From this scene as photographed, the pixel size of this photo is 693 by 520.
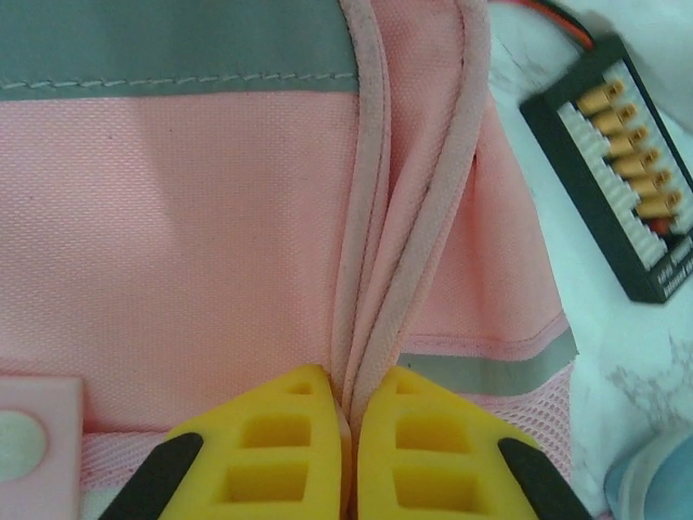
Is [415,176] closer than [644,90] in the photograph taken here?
Yes

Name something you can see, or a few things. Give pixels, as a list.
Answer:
- backpack (184, 238)

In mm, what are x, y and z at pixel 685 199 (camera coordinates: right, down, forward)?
(202, -34, 249)

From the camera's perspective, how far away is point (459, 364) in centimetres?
12.5

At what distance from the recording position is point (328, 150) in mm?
92

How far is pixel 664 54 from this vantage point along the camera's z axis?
0.764 feet

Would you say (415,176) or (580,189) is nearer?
(415,176)

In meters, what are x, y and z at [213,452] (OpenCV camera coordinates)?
(-0.019, 0.028, 0.060)

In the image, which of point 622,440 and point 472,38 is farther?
point 622,440

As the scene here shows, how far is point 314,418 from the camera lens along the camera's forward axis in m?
0.07

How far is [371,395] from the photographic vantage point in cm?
7.6

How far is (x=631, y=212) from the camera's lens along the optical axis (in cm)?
23.6

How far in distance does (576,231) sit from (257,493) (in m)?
0.24

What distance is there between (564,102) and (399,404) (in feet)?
0.69

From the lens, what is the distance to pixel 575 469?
24.2 cm

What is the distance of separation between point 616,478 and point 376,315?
0.833 feet

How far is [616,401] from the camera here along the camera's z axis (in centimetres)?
25.2
